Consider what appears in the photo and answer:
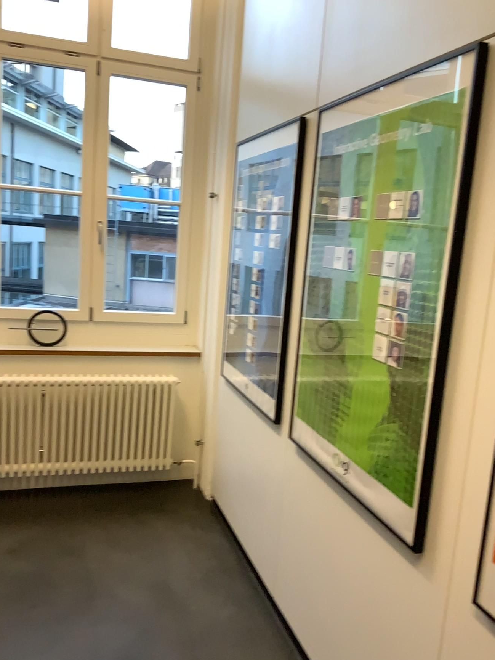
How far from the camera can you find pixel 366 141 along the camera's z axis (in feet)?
6.48

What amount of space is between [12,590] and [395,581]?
5.82 feet

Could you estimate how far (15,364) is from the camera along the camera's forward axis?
3.61m

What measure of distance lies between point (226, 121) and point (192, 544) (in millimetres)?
2324

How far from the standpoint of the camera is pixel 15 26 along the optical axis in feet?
11.5

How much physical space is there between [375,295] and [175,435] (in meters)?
2.36

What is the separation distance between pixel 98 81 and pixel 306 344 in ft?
7.52

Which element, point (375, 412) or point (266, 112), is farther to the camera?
point (266, 112)

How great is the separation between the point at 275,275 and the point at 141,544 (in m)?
1.57

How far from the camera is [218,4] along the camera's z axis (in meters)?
3.75

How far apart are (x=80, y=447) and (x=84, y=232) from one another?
1.32 meters

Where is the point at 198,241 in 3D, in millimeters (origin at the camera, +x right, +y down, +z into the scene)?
(-315, -565, 3887)

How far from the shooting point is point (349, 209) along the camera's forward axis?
6.81 feet

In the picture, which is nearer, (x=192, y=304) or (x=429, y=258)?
(x=429, y=258)

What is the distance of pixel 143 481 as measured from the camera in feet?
12.9

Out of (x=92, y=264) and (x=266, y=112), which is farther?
(x=92, y=264)

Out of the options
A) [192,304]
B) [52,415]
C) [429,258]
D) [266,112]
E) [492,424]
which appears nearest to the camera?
[492,424]

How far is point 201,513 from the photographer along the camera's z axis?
3584 mm

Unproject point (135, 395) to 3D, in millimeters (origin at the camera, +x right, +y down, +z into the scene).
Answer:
(-695, 407, 3777)

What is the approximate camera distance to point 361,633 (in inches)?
77.5

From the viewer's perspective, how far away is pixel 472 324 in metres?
1.47

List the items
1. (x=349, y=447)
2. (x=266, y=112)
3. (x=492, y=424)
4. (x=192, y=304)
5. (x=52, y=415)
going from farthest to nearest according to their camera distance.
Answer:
1. (x=192, y=304)
2. (x=52, y=415)
3. (x=266, y=112)
4. (x=349, y=447)
5. (x=492, y=424)

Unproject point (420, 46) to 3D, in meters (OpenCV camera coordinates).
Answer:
(0.49, -0.80, 1.72)
